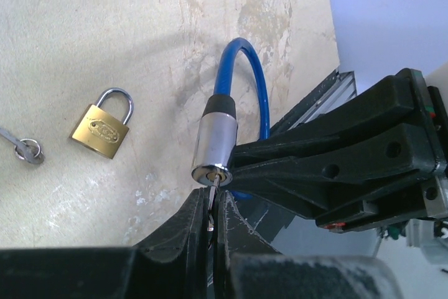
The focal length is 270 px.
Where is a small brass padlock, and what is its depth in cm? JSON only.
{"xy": [100, 131], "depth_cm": 21.3}
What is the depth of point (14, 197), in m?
0.18
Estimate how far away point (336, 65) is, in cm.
58.4
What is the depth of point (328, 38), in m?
0.55
